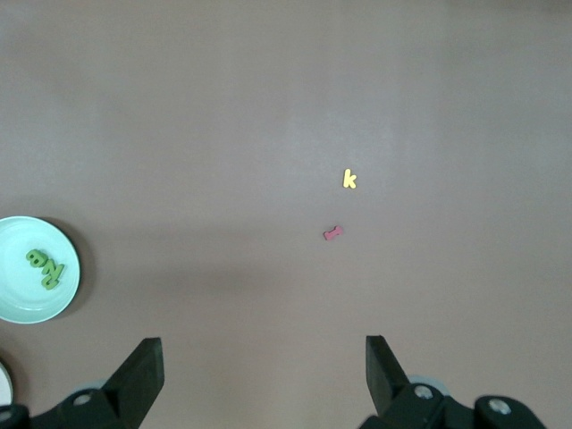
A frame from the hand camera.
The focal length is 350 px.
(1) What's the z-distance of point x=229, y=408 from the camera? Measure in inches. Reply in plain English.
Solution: Along the camera's viewing axis, point x=229, y=408 is 26.9 in out.
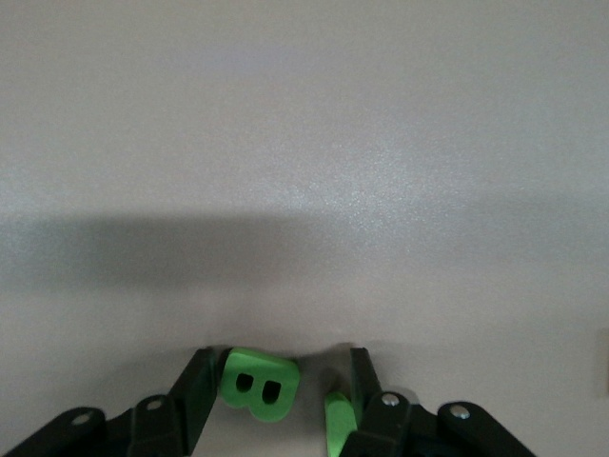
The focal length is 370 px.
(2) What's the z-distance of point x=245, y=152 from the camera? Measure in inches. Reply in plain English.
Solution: Along the camera's viewing axis, point x=245, y=152 is 6.1 in out.
